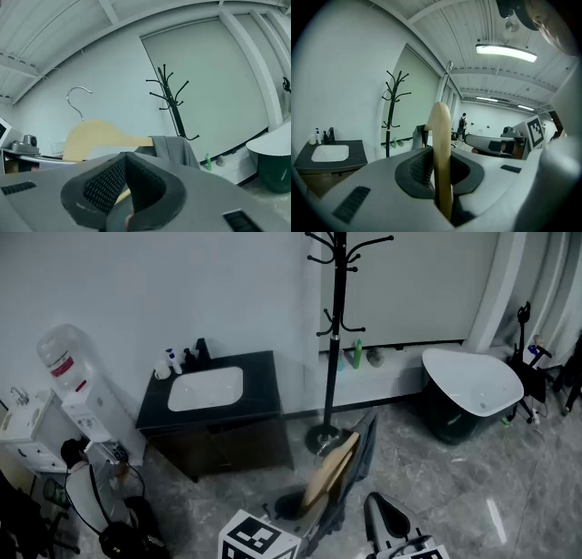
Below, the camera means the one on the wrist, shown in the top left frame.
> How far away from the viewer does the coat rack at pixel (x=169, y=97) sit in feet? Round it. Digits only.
3
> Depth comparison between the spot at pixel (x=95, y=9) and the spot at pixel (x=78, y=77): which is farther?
spot at pixel (x=78, y=77)
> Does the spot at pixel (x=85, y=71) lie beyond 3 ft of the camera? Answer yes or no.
yes
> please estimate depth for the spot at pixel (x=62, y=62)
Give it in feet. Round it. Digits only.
5
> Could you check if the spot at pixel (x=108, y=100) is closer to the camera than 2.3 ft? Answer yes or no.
no
